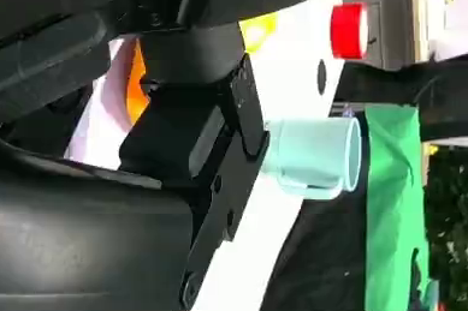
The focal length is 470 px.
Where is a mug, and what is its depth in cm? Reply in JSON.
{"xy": [319, 159], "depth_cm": 48.2}
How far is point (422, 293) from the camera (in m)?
1.27
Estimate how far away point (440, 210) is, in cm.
350.5
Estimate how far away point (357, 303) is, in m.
0.86
